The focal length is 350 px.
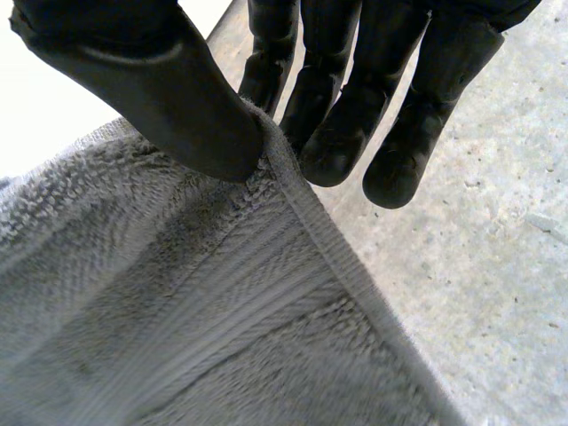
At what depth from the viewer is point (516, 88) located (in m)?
0.614

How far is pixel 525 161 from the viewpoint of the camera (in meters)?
0.587

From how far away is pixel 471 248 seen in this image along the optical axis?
0.598m

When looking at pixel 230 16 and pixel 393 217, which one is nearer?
pixel 393 217

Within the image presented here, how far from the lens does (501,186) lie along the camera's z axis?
0.596 m

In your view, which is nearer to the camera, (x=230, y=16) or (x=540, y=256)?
(x=540, y=256)

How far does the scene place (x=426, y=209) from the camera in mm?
639

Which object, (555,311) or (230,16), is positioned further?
(230,16)

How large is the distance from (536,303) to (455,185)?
22.6cm

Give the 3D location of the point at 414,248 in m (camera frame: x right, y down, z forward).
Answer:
(0.244, 0.069, 0.636)

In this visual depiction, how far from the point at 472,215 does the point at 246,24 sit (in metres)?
0.706

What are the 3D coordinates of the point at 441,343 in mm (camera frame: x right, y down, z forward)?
(273, 226, 590)

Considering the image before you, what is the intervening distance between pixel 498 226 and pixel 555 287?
0.120m

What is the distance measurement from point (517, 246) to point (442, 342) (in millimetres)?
202

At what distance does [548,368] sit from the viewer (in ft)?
1.726

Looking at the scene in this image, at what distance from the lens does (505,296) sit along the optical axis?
565 millimetres

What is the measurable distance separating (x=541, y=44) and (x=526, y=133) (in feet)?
0.540

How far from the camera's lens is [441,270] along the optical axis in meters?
0.611

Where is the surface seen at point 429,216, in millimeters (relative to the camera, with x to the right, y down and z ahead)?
(270, 13, 636)

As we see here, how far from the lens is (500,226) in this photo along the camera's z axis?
1.923 ft

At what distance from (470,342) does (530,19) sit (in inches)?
22.85
